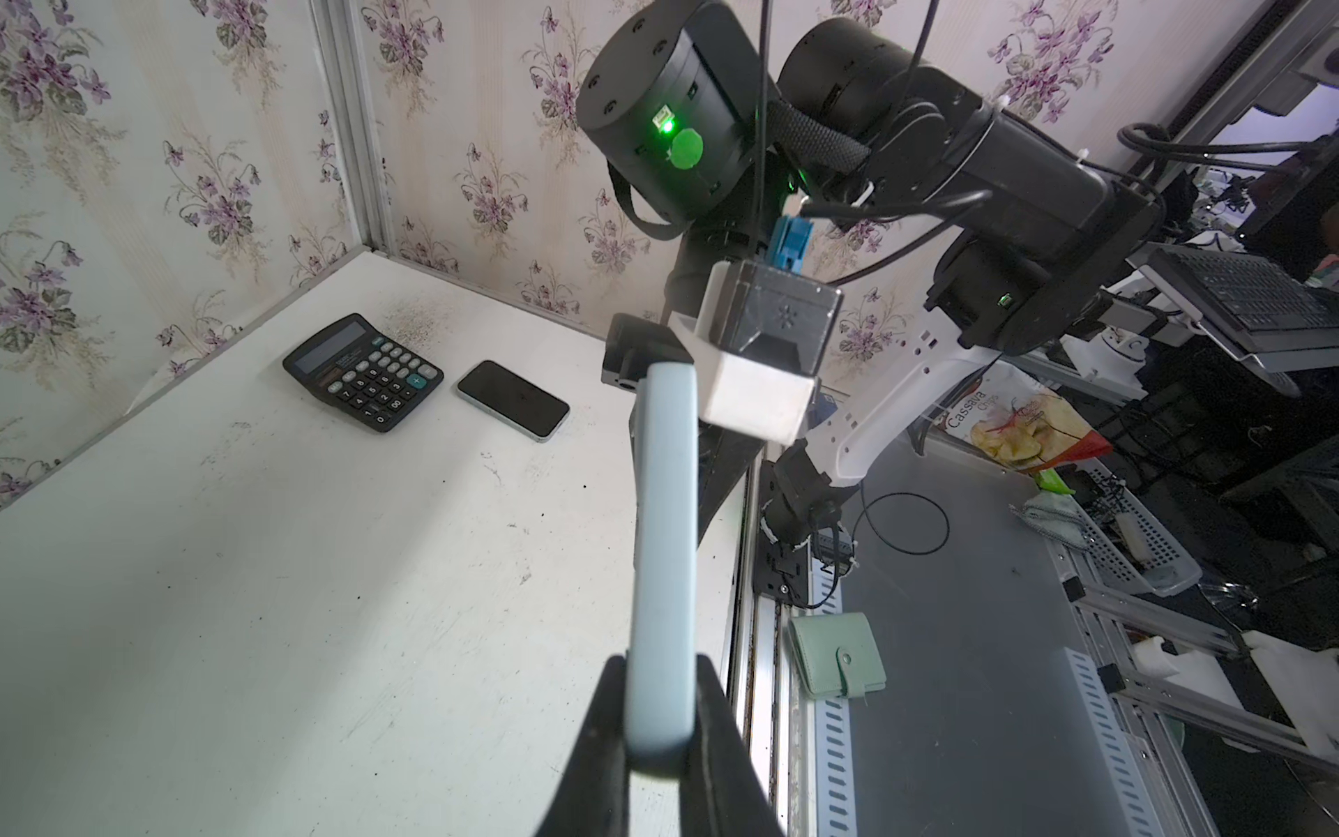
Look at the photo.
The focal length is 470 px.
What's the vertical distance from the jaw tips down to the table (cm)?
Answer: I'd estimate 41.7 centimeters.
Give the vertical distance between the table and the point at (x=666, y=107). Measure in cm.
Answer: It's 46.1 centimeters up.
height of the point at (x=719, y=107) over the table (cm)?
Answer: Its height is 46.3 centimeters.
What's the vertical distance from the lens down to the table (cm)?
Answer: It's 51.8 centimeters up.
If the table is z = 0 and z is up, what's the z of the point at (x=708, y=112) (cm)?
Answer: It's 46.1 centimeters up.
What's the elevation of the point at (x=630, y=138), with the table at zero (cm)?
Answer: Its height is 44.8 centimeters.
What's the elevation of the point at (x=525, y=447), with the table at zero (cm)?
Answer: It's 0.0 centimeters up.
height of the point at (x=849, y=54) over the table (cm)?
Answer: Its height is 48.7 centimeters.
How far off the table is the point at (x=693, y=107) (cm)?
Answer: Its height is 46.2 centimeters.
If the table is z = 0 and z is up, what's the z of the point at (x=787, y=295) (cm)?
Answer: It's 45.5 centimeters up.
